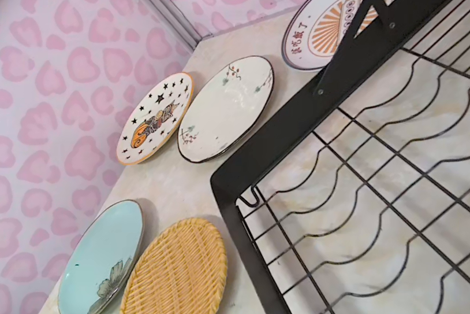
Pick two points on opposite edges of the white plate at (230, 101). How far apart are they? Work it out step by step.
Real size ~ 19.8 cm
Edges: (181, 153), (270, 64)
Apparent size = sqrt((270 - 181)**2 + (153 - 64)**2) = 126 px
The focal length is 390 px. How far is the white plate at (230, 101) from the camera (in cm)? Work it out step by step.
Depth = focal length * real size / apparent size = 390 * 19.8 / 126 = 61.3 cm
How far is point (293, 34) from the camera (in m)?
0.613
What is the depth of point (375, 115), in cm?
40.0
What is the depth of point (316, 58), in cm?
55.4
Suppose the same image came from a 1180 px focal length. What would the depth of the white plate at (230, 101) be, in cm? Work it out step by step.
Depth = focal length * real size / apparent size = 1180 * 19.8 / 126 = 185.4 cm
